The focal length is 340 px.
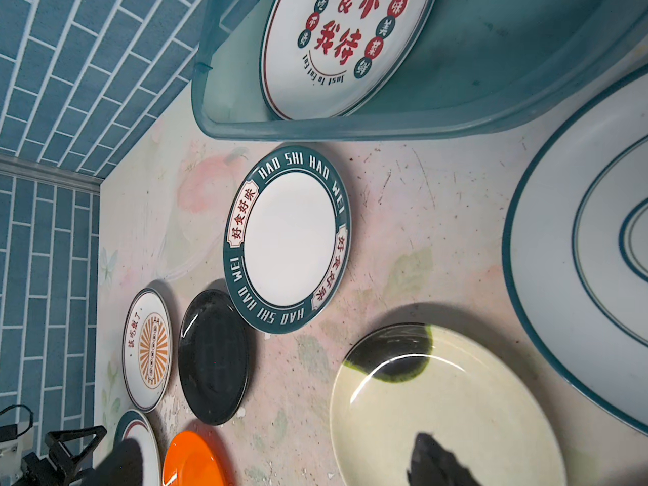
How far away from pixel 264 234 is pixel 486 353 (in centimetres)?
24.4

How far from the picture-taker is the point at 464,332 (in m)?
0.256

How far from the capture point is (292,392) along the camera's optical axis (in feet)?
1.112

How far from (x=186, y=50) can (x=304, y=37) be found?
0.267 m

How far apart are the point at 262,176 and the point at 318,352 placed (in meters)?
0.190

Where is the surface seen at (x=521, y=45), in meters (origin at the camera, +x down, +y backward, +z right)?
(-0.124, -0.261, 0.129)

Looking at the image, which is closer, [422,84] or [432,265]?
[432,265]

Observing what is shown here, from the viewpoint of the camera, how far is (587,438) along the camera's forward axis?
0.214 meters

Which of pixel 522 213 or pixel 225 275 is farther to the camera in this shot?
pixel 225 275

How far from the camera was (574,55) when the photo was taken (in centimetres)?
16.7

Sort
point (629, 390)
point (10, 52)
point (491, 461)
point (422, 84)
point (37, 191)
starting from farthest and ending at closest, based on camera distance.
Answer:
point (37, 191), point (10, 52), point (422, 84), point (491, 461), point (629, 390)

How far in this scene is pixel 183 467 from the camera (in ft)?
1.372

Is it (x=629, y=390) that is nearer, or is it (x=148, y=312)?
(x=629, y=390)

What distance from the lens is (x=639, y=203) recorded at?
215 mm

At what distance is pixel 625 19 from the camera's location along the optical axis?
159 millimetres

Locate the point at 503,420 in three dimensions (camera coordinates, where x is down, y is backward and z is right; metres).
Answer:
(0.107, -0.235, 0.112)

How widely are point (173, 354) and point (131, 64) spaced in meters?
0.447

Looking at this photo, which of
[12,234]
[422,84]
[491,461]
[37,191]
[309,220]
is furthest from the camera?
[37,191]

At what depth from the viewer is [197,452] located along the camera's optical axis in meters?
0.401

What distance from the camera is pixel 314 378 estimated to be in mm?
325

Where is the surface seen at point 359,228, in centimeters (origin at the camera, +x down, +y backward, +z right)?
(-1.1, -31.8, 2.9)

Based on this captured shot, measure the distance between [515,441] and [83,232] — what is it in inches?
36.22

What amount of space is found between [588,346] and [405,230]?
12.9 centimetres
